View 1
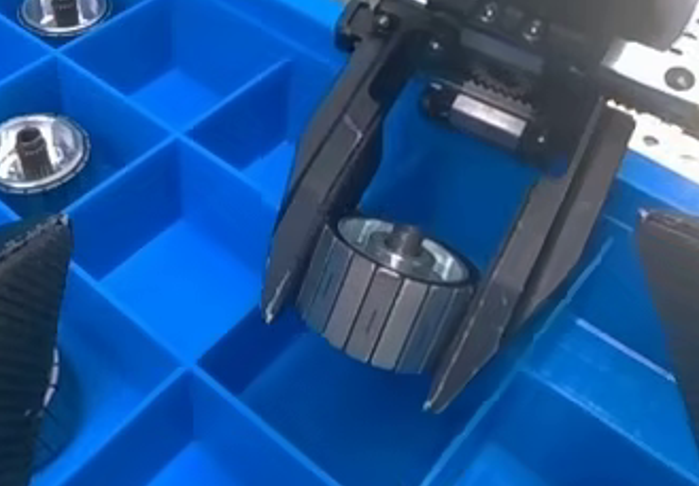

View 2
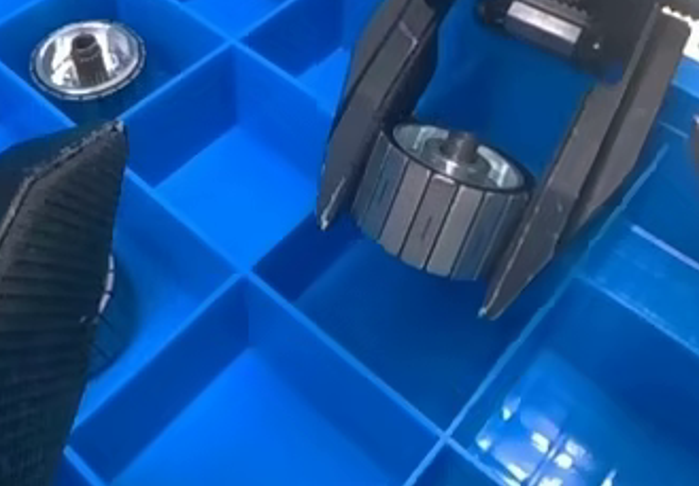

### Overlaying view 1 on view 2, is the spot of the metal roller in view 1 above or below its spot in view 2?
below

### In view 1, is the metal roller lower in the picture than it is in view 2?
yes

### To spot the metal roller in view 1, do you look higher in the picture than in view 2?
no

